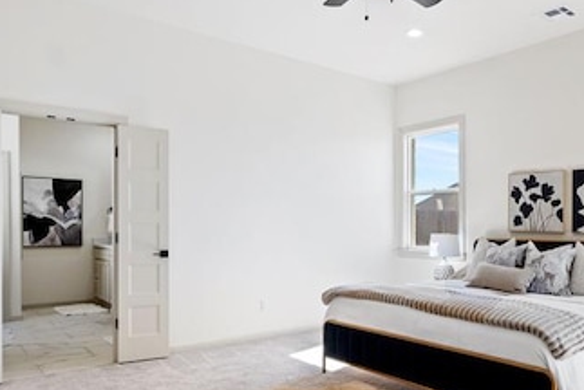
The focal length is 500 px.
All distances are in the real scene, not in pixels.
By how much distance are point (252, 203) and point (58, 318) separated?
10.6ft

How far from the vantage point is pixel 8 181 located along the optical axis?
708cm

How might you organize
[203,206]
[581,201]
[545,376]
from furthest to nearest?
1. [203,206]
2. [581,201]
3. [545,376]

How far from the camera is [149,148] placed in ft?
16.0

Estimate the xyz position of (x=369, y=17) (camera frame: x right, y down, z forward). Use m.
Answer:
(0.74, -1.60, 4.58)

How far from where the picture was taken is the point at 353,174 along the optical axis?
6.34m

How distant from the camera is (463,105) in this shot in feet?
18.9

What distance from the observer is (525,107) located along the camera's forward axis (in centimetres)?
506

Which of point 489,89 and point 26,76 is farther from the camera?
point 489,89

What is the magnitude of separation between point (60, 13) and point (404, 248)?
447 centimetres

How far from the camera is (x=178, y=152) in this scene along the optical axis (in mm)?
5128

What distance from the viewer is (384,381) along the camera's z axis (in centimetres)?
375

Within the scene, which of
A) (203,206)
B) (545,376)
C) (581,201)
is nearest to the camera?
(545,376)

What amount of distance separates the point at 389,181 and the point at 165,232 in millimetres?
3116

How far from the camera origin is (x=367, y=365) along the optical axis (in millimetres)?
3652

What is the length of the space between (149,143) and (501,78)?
3714 millimetres

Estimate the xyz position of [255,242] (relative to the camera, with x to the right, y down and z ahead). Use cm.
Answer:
(-35, 54, 553)

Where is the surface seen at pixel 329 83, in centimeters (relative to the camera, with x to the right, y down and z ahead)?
(51, -133, 618)

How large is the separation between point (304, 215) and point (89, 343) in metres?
2.61

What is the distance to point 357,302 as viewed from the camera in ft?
12.5

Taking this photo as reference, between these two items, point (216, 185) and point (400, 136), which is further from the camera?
point (400, 136)

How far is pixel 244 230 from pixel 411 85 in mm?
2946

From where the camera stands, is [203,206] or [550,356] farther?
[203,206]
